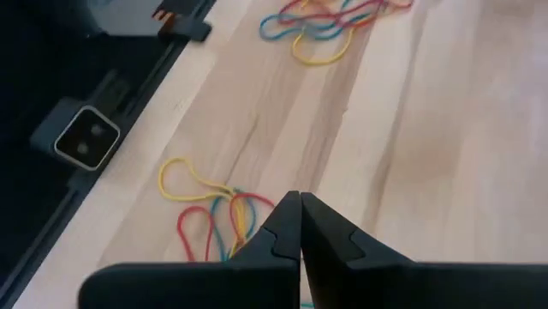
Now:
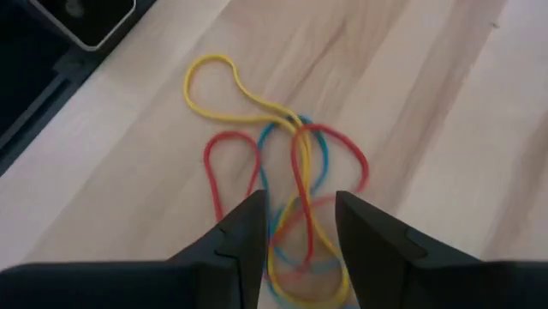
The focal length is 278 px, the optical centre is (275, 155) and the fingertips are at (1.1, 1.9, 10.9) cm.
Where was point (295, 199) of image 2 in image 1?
[237, 243]
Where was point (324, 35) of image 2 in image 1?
[244, 131]
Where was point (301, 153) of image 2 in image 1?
[236, 212]
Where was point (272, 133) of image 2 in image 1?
[219, 203]
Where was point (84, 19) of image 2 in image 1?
[88, 152]
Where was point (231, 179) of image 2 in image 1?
[196, 238]
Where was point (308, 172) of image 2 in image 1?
[243, 224]
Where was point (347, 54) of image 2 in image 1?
[260, 142]
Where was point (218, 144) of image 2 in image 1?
[186, 217]
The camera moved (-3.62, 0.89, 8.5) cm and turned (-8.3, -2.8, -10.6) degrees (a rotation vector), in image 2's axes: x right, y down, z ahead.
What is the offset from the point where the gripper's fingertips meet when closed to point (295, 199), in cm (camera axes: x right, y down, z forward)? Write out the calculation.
Same point in image 1: (237, 243)
Lens distortion: small
Corrected for the turn = (237, 243) rotated by (8.3, 2.8, 10.6) degrees = (240, 193)
Parallax in x = 240 − 295 = -55 px
Pixels from centre = 240 − 275 = -35 px
Depth = (focal length × move right − pixels from centre × move ahead) ÷ parallax = (278 × (-3.62) − (-35) × 8.5) ÷ (-55) = (-1006.36 − (-297.5)) ÷ (-55) = -708.86 ÷ (-55) = 12.9 cm
Right of the camera = (x − centre x) × depth ÷ focal length = (295 − 275) × 12.9 ÷ 278 = 0.9 cm
Down from the camera = (y − centre y) × depth ÷ focal length = (199 − 155) × 12.9 ÷ 278 = 2.0 cm
Offset = (right, down, depth) − fingertips = (0.9, 2.0, 12.9) − (1.1, 1.9, 10.9) = (-0.2, 0.1, 2.0) cm
Is that point where the fingertips would close? no
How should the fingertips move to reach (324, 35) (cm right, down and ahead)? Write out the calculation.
Same point in image 1: (244, 131)
Lens distortion: small
Corrected for the turn = (244, 131) rotated by (8.3, 2.8, 10.6) degrees = (266, 86)
Parallax in x = 266 − 324 = -58 px
Pixels from centre = 266 − 275 = -9 px
Depth = (focal length × move right − pixels from centre × move ahead) ÷ parallax = (278 × (-3.62) − (-9) × 8.5) ÷ (-58) = (-1006.36 − (-76.5)) ÷ (-58) = -929.86 ÷ (-58) = 16.0 cm
Right of the camera = (x − centre x) × depth ÷ focal length = (324 − 275) × 16.0 ÷ 278 = 2.8 cm
Down from the camera = (y − centre y) × depth ÷ focal length = (35 − 155) × 16.0 ÷ 278 = -6.9 cm
Offset = (right, down, depth) − fingertips = (2.8, -6.9, 16.0) − (1.1, 1.9, 10.9) = (1.7, -8.8, 5.1) cm
Is that point where the fingertips would close? no
